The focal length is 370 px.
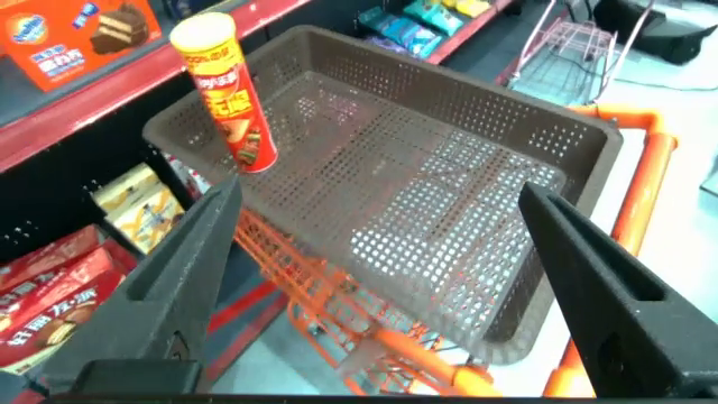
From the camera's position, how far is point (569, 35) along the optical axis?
1.962 m

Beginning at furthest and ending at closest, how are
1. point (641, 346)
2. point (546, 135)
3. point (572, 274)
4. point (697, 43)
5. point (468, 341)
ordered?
point (697, 43) > point (546, 135) > point (468, 341) > point (572, 274) > point (641, 346)

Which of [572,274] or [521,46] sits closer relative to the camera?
[572,274]

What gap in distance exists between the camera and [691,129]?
178.7 cm

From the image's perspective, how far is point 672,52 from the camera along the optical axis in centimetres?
208.8

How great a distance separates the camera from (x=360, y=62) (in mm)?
616

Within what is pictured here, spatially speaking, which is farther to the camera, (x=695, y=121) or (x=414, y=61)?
(x=695, y=121)

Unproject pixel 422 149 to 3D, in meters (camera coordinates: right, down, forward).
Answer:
(0.099, -0.082, 0.559)

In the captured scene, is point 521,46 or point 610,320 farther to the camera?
point 521,46

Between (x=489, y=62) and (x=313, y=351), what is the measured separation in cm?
133.5

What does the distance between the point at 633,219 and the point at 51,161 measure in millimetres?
894

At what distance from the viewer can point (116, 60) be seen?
1.622ft

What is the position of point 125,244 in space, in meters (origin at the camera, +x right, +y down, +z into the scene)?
(-0.478, 0.083, 0.749)

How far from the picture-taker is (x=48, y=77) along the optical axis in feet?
1.475

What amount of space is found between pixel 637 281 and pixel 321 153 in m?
0.511

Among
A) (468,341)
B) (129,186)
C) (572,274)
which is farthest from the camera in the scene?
(129,186)

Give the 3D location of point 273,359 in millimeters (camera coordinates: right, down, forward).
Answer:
(-245, 453, 1062)

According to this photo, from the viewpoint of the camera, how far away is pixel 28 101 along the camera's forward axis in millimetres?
449

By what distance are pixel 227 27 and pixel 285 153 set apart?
0.213 m

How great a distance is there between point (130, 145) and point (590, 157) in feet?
2.716

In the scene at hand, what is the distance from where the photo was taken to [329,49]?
25.18 inches

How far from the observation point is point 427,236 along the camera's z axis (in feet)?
1.559

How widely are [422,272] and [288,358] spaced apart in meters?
0.769
